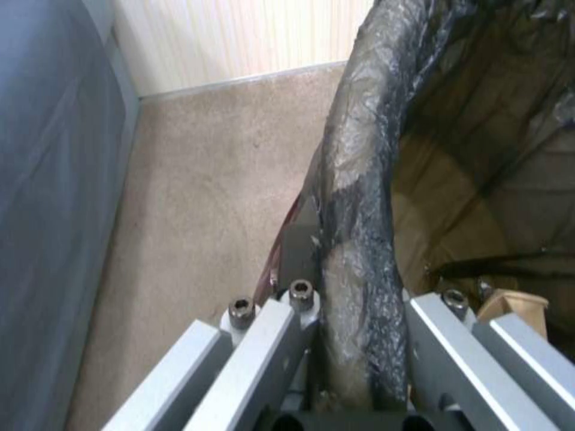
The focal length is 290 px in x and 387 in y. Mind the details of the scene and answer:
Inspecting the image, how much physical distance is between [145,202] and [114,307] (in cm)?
18.2

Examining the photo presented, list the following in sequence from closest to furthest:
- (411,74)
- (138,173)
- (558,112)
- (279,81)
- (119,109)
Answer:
(411,74), (558,112), (119,109), (138,173), (279,81)

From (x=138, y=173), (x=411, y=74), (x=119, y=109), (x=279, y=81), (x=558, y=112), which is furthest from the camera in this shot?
(x=279, y=81)

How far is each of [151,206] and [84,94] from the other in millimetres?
207

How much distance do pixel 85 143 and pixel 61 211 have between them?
0.107 meters

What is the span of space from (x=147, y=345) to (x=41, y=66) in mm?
340

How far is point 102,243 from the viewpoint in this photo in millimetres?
476

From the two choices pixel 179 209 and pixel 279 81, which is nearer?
pixel 179 209

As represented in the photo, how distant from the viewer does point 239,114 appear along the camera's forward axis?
29.26 inches

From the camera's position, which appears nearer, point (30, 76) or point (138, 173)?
point (30, 76)

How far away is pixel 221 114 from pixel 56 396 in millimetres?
549

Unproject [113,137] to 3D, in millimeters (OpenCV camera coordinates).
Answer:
(-323, -110, 538)

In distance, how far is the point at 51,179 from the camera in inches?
14.73

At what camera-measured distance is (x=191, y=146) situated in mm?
699

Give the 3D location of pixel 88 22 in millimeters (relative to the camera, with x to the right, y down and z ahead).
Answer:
(-350, -256, 509)

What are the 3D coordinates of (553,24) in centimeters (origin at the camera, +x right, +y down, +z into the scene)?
(14.7, -8.0, 16.3)

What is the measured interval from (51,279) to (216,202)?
305 millimetres

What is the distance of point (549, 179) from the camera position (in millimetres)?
198

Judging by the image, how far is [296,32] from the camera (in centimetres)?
74.9

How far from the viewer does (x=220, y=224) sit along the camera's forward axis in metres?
0.586

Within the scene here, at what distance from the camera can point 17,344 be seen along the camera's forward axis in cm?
30.2

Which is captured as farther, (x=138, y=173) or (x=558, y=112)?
(x=138, y=173)

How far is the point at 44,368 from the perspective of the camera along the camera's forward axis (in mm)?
331
